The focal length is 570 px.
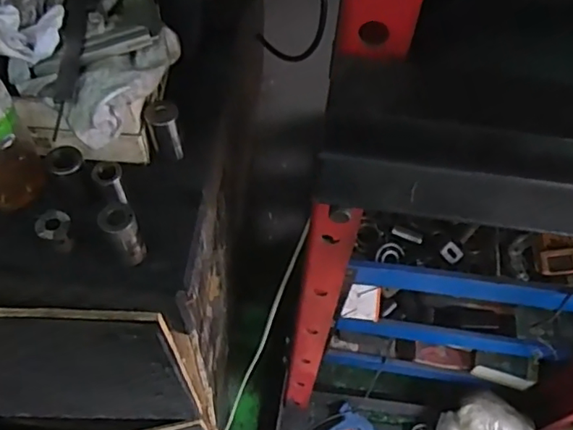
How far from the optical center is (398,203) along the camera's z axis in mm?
490

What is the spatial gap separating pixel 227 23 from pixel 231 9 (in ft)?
0.053

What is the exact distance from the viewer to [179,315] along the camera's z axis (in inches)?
19.65

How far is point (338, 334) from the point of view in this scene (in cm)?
128.1

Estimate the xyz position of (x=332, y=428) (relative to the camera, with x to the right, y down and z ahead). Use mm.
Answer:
(106, 490, 1306)

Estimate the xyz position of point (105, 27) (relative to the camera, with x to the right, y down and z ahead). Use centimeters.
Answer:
(-15.6, -16.2, 49.0)

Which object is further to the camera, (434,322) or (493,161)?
(434,322)

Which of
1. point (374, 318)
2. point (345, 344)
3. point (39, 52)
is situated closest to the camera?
point (39, 52)

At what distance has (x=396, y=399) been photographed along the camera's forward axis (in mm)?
1354

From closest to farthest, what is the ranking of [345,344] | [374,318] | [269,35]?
[269,35] < [374,318] < [345,344]

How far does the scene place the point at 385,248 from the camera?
0.914 m

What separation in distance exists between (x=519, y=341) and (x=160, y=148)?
0.847m

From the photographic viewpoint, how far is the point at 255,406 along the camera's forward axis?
1.347 m

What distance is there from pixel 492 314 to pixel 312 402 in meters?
0.474

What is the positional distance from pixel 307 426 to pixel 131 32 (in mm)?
1064

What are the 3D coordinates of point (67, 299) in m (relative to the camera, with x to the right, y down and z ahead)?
(-0.191, 0.074, 0.496)

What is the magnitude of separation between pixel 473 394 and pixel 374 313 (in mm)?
416

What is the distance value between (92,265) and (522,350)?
0.888 m

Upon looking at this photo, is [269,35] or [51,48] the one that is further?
[269,35]

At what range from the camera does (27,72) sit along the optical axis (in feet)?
1.569

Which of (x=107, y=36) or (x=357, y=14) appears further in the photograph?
(x=107, y=36)

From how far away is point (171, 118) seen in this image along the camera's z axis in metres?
0.496

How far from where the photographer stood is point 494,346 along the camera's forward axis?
1.103 meters
